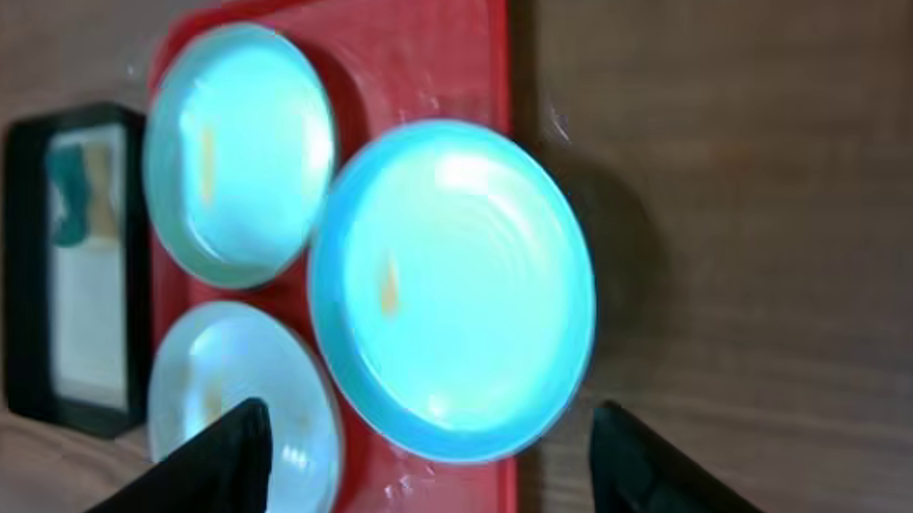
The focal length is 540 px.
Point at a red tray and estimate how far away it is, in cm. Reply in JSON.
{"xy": [392, 20], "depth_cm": 34.1}
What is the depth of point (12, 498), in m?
0.55
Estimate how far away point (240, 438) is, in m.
0.08
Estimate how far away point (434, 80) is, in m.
0.33
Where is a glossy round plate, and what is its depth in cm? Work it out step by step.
Position in the image: (452, 277)
Endpoints: (410, 125), (493, 458)
Size in the image = √((493 - 410)² + (458 - 125)²) = 343 px
True size ≈ 18.5 cm
Distance = focal length × true size / size in the image = 540 × 18.5 / 343 = 29.1 cm
